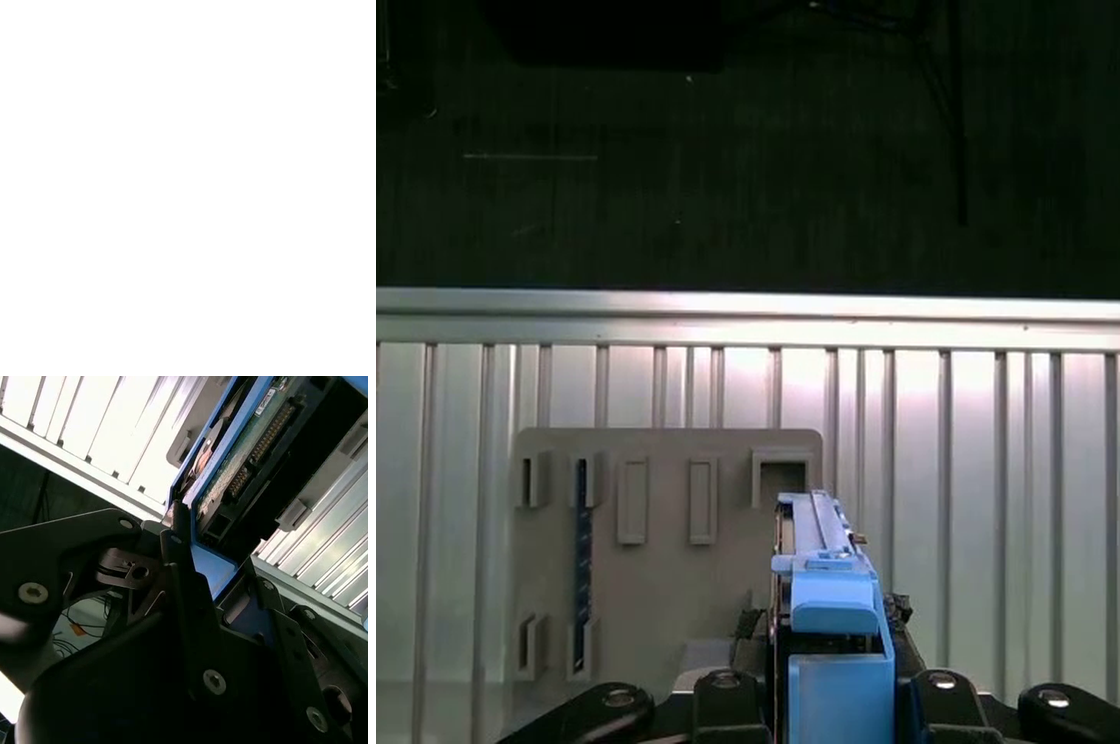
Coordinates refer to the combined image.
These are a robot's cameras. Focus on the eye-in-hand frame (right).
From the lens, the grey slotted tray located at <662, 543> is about 41.0 cm away.
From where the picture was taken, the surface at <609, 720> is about 9.9 cm away.
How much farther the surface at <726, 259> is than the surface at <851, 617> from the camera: 111.8 cm.
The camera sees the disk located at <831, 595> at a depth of 13.0 cm.
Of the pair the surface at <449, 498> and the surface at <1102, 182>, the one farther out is the surface at <1102, 182>.
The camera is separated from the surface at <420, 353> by 43.1 cm.
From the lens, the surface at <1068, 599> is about 41.2 cm away.
